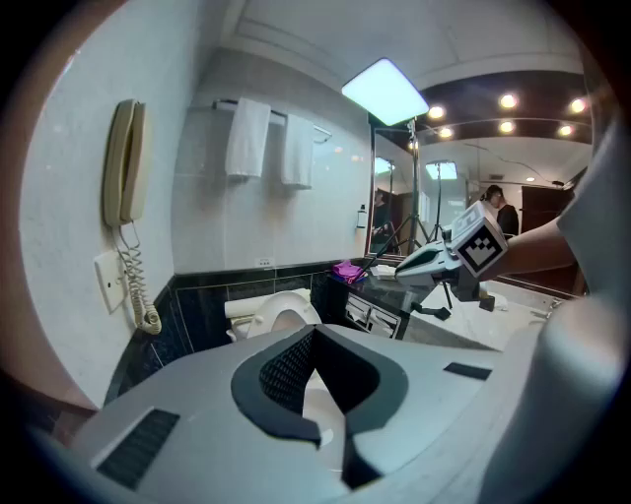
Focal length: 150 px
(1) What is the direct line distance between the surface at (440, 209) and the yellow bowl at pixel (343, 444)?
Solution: I don't see any yellow bowl in this image.
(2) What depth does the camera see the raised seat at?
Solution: 57.6 cm.
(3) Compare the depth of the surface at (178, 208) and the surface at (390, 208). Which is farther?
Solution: The surface at (390, 208) is further.
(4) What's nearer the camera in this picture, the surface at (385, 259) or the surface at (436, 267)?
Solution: It's the surface at (436, 267).
